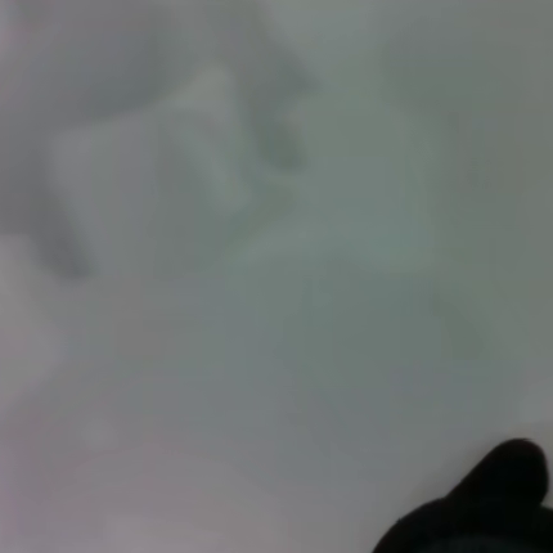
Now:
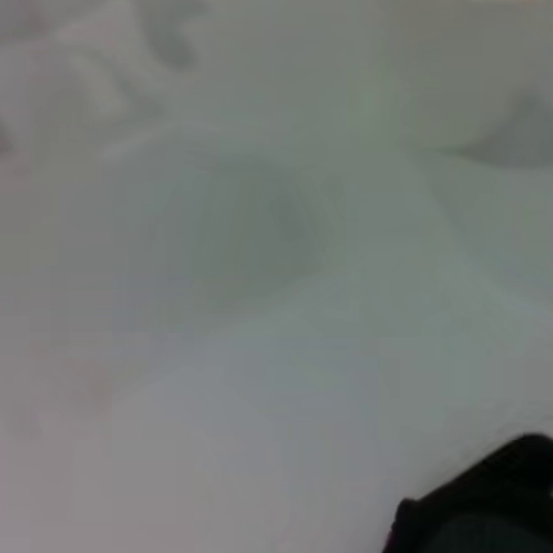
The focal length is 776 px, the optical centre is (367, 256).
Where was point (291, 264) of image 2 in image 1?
[491, 385]
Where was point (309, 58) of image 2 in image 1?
[497, 118]
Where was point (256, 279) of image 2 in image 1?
[452, 404]
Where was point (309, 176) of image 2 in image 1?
[506, 272]
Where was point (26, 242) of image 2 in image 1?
[191, 351]
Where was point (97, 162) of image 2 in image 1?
[263, 251]
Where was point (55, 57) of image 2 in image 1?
[209, 116]
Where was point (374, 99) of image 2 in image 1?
out of view
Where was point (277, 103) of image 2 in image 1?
[463, 176]
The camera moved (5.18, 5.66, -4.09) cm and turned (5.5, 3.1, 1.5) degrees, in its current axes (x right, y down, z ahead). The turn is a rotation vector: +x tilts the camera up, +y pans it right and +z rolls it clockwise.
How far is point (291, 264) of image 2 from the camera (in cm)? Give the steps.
In image 1: (491, 385)
Lens distortion: small
With the camera's turn undone = (491, 385) rotated by (-5.5, -3.1, -1.5) degrees = (455, 459)
Parallax in y = 459 − 264 = 195 px
Pixels from centre = 459 − 256 = 203 px
Depth = (focal length × move down − pixels from centre × move ahead) / parallax = (776 × 5.66 − 203 × (-4.09)) / 195 = (4392.16 − (-830.27)) / 195 = 5222.43 / 195 = 26.8 cm
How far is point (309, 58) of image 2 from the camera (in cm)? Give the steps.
In image 1: (497, 118)
Lens distortion: small
With the camera's turn undone = (497, 118) rotated by (-5.5, -3.1, -1.5) degrees = (450, 192)
Parallax in x = 450 − 309 = 141 px
Pixels from centre = 450 − 367 = 83 px
Depth = (focal length × move right − pixels from centre × move ahead) / parallax = (776 × 5.18 − 83 × (-4.09)) / 141 = (4019.68 − (-339.47)) / 141 = 4359.15 / 141 = 30.9 cm
